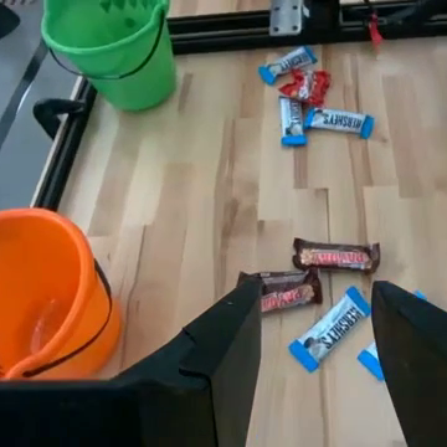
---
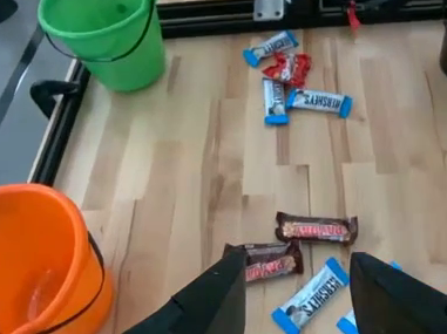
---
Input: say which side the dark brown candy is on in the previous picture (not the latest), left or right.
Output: right
